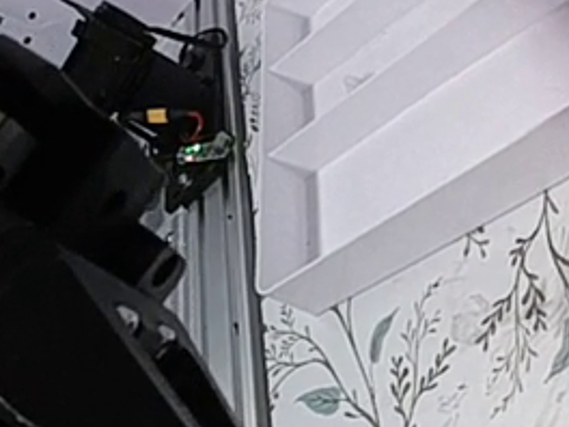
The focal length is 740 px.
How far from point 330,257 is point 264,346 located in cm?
9.5

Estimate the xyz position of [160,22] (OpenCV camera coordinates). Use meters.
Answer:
(-0.138, -0.218, 0.811)

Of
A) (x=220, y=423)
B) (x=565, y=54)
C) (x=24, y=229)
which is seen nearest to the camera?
(x=24, y=229)

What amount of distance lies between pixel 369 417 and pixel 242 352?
121 mm

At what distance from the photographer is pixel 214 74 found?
63.0 centimetres

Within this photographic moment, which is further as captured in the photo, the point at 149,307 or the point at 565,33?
the point at 565,33

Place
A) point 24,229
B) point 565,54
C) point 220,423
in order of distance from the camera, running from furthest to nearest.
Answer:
point 565,54
point 220,423
point 24,229

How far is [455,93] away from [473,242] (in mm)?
94

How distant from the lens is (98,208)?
126 millimetres

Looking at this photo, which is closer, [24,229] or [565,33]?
[24,229]

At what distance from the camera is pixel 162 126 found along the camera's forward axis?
0.584 metres

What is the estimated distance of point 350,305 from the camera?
0.379 m

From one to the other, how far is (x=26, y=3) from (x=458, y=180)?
1.102ft

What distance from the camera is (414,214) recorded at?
0.327 m

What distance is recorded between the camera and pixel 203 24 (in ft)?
2.407

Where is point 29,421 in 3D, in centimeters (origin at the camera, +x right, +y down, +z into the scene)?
(-3.3, 2.6, 8.9)

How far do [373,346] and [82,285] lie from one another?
0.900 ft

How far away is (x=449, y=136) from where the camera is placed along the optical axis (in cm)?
37.4

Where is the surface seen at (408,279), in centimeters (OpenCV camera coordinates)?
(6.0, 3.1, 35.4)

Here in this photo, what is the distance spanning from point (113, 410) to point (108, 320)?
0.012 m

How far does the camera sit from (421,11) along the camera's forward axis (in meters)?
0.442

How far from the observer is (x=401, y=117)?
413 mm

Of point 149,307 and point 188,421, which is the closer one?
point 188,421
